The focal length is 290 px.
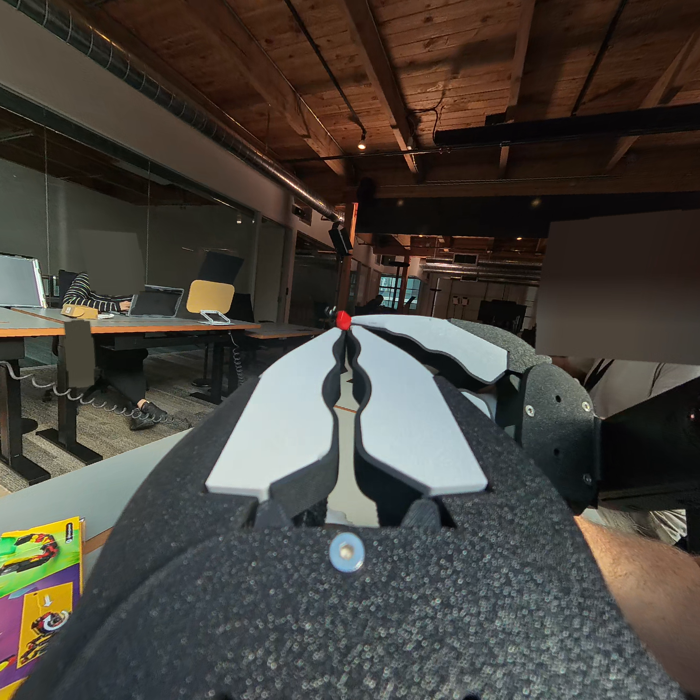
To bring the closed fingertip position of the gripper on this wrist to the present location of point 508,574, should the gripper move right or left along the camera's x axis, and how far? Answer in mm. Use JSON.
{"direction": "right", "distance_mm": 26}

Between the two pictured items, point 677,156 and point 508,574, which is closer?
point 508,574

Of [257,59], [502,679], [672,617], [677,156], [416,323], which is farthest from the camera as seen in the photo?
[677,156]

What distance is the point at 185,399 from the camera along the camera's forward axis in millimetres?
2617

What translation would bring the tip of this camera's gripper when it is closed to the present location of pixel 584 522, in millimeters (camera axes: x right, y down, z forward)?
(212, 164, 121)

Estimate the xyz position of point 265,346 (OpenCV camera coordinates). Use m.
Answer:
(-0.798, -0.036, 2.765)

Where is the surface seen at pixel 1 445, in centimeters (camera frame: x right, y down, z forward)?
(-174.9, 47.9, 147.4)

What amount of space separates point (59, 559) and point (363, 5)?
3.621m

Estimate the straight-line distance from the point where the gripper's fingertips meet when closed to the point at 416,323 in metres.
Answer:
0.038

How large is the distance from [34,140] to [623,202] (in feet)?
21.784

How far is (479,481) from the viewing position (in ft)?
0.212

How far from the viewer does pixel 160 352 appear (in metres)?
4.206

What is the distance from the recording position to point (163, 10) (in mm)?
2702

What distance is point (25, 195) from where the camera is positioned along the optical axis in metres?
2.648

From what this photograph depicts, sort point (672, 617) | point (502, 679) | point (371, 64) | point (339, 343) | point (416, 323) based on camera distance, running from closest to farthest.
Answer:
point (502, 679), point (339, 343), point (416, 323), point (672, 617), point (371, 64)

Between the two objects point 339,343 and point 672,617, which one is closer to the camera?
point 339,343

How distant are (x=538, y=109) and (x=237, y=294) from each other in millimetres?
4093

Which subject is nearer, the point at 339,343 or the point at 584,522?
the point at 339,343

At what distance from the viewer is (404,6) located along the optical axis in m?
2.390

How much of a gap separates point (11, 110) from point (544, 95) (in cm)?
499.6

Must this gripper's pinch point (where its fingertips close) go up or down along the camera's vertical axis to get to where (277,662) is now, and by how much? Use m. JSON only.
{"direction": "down", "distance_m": 0.050}

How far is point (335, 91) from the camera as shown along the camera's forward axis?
346.7 centimetres

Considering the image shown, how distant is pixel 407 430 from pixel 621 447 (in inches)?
5.55

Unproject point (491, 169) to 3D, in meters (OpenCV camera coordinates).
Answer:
(2.166, -2.763, 4.492)

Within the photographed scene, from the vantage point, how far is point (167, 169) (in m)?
3.705

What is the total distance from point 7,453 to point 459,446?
226.0 centimetres

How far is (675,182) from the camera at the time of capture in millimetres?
3702
